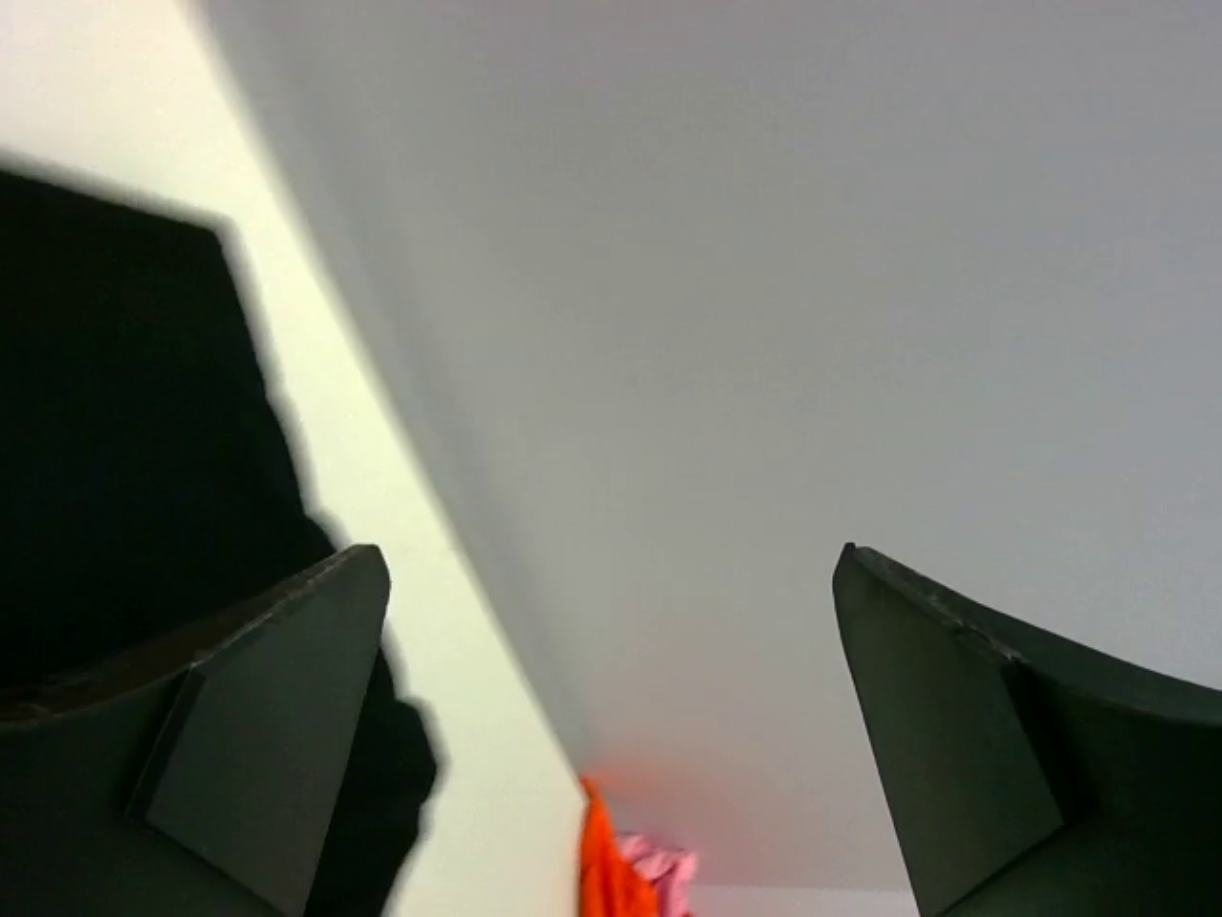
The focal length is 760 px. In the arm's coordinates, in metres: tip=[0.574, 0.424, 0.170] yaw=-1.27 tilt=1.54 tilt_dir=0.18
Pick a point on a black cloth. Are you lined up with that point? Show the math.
Black cloth: pixel (149, 497)
Going straight down, the gripper lands at: (35, 623)
Offset right in the picture ≈ 0.016 m
Offset up in the picture ≈ 0.044 m
Picture right, in the arm's axes = (cos(yaw), sin(yaw)) = (cos(-1.27), sin(-1.27)) = (0.296, -0.955)
Picture up, in the arm's axes = (-sin(yaw), cos(yaw)) = (0.955, 0.296)
Move = offset right × picture right + offset up × picture up = 0.016 × (0.296, -0.955) + 0.044 × (0.955, 0.296) = (0.047, -0.002) m
Target = tip + move = (0.574, 0.424) + (0.047, -0.002) = (0.621, 0.422) m
Length of the move = √(0.047² + (-0.002)²) = 0.047 m
Lined up (within 0.02 m)? 0.047 ≥ 0.02, so no
